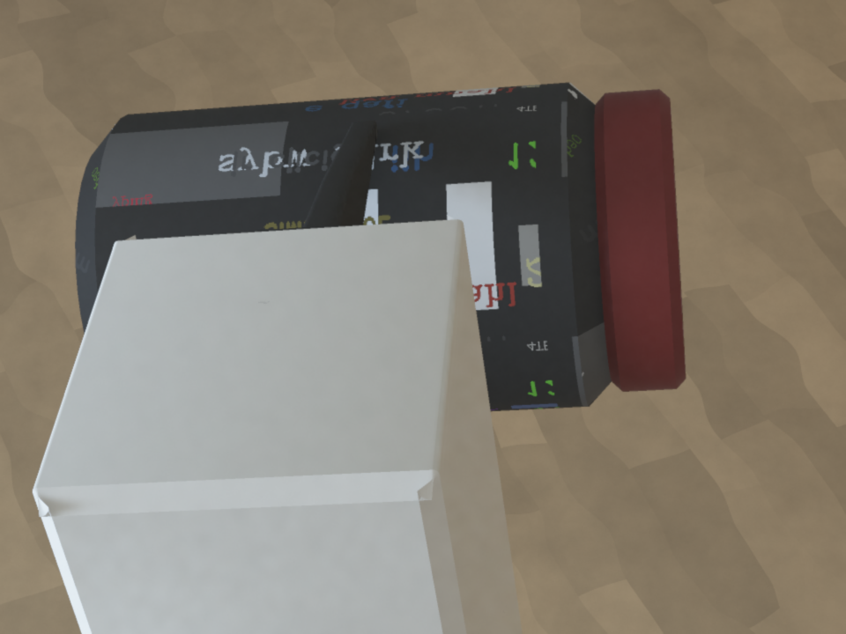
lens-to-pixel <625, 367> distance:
38.0 centimetres
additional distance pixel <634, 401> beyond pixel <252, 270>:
157.1 centimetres
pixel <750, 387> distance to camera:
187.8 centimetres
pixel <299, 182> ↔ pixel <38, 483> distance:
12.9 centimetres
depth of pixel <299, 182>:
37.6 centimetres
